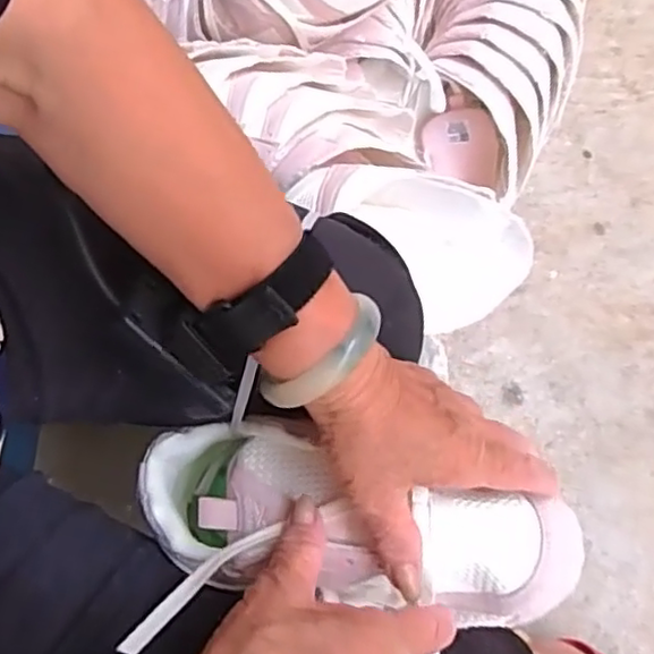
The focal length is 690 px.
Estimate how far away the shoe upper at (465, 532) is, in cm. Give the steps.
Edges: (137, 489), (586, 557)
Physical size ≈ 24.6 cm
Size in pixels = √((586 − 137)² + (557 − 489)²) = 454 px
Depth = focal length × physical size / size in pixels = 690 × 24.6 / 454 = 37.4 cm
